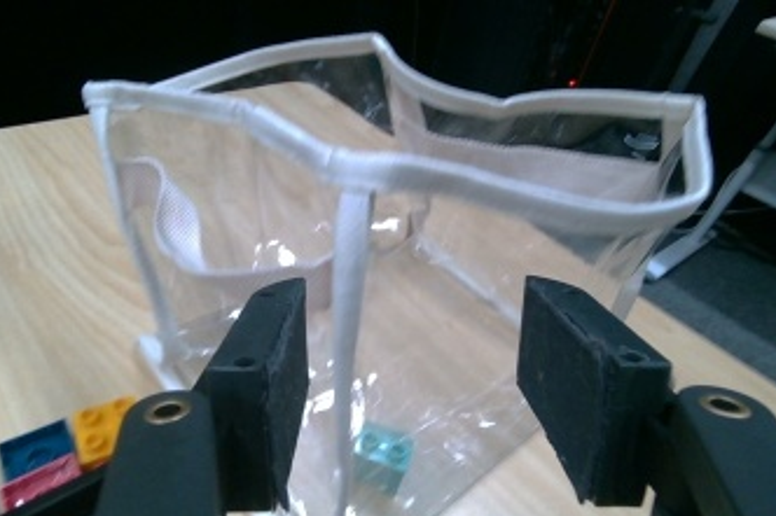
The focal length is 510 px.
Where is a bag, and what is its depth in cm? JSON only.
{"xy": [307, 164], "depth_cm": 15.8}
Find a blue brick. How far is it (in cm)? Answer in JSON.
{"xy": [45, 444], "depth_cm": 25.9}
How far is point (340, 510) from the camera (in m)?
0.196
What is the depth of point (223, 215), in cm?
25.4
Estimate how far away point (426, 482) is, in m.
0.290
